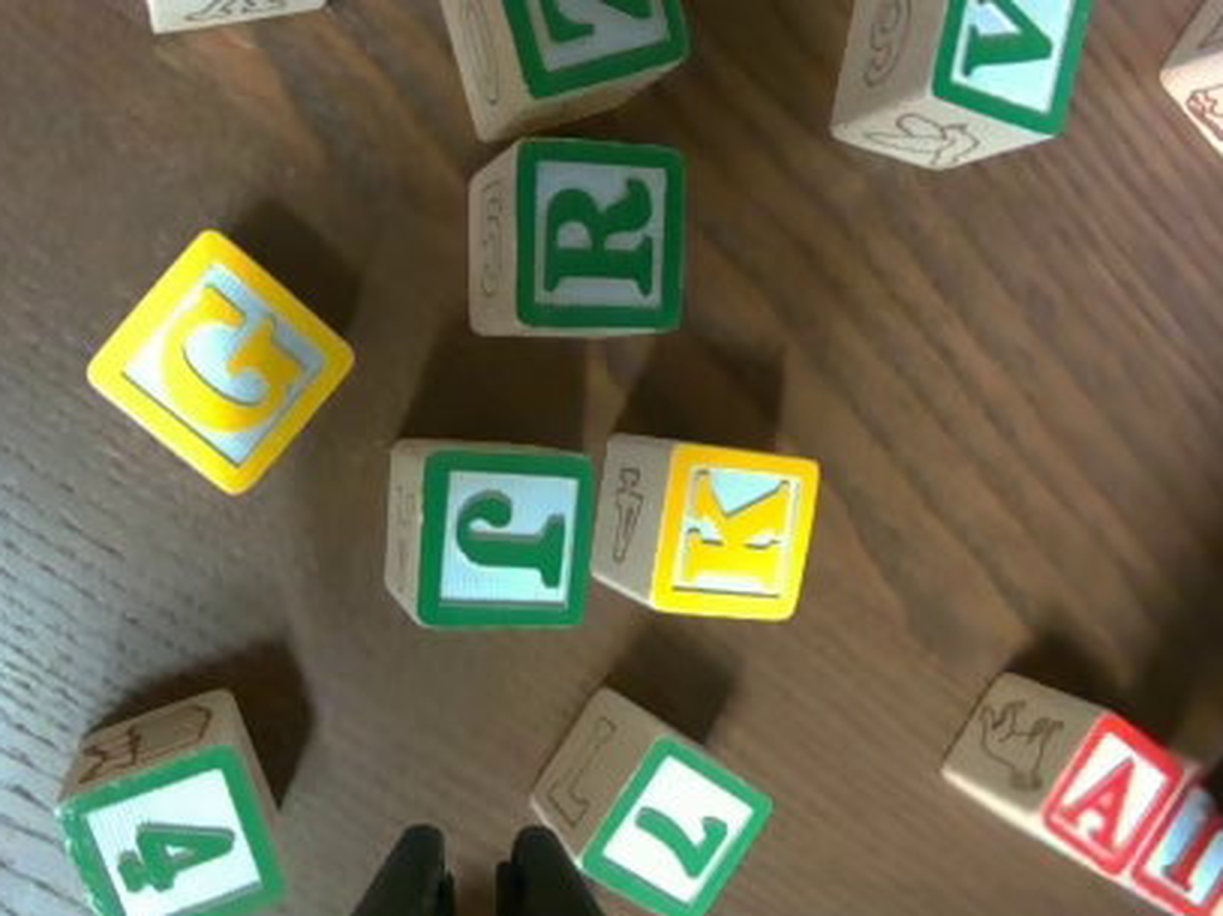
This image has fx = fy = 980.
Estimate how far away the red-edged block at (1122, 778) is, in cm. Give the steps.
Actual size ≈ 2.9 cm
Edge pixels: (1075, 850), (1149, 740)
Apparent size = √((1149 − 1075)² + (850 − 740)²) = 133 px
Depth = focal length × actual size / apparent size = 980 × 2.9 / 133 = 21.4 cm
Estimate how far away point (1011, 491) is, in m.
0.225
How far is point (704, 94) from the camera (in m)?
0.192
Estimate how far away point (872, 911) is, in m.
0.235
